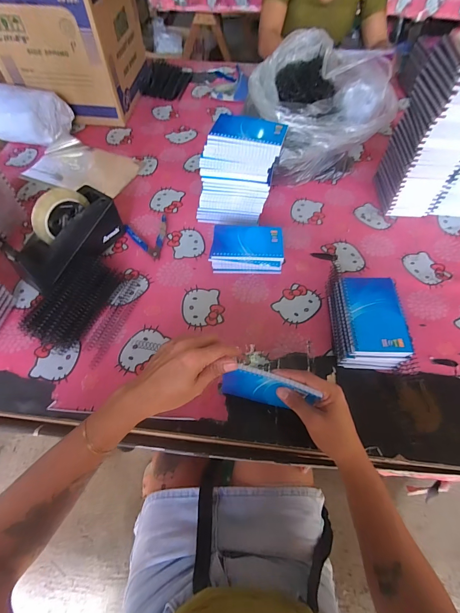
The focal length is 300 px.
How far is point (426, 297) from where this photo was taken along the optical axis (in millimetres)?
557

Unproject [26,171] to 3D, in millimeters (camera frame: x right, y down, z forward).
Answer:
(-506, -336, 753)

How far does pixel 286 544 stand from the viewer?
463mm

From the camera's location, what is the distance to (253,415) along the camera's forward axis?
448 mm

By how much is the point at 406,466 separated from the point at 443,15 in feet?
7.78

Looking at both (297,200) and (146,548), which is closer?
(146,548)

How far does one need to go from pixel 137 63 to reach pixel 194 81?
0.19 metres

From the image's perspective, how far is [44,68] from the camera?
2.501ft

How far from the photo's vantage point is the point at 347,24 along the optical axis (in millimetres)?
1061

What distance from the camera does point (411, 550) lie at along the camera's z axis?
0.34m

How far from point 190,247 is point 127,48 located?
2.179 feet

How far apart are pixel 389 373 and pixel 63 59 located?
1.01 meters

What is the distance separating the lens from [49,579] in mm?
1038

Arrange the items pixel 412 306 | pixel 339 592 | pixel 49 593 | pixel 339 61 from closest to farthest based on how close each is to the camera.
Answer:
pixel 412 306 → pixel 339 61 → pixel 339 592 → pixel 49 593

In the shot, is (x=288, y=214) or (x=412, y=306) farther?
(x=288, y=214)

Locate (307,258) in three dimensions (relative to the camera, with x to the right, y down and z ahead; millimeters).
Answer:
(156, -97, 603)

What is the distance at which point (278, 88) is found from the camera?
2.058 ft

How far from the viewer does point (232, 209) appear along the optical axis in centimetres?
63.0

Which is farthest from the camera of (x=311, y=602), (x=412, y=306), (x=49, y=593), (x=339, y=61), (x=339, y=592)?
(x=49, y=593)

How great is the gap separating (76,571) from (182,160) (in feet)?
4.58

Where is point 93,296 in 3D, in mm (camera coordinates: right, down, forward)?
(-241, -17, 533)

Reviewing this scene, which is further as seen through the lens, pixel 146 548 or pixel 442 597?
pixel 146 548

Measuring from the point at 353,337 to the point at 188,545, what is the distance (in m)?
0.41
